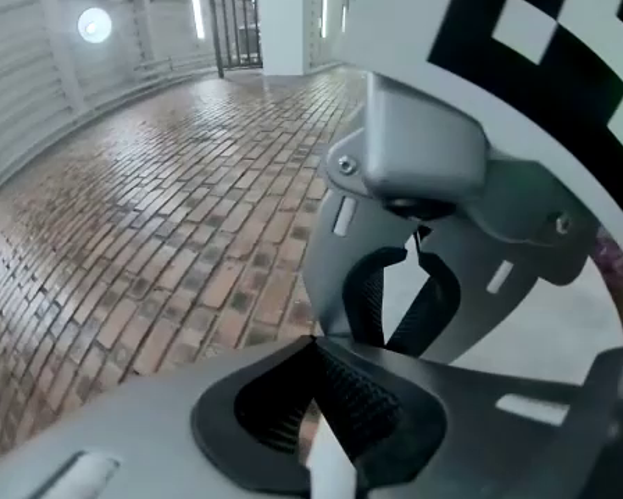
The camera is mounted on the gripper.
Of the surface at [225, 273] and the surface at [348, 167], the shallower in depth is the surface at [348, 167].
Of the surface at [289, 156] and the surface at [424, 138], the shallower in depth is the surface at [424, 138].
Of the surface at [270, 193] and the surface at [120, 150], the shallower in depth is the surface at [270, 193].
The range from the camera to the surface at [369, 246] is 9.5 centimetres.
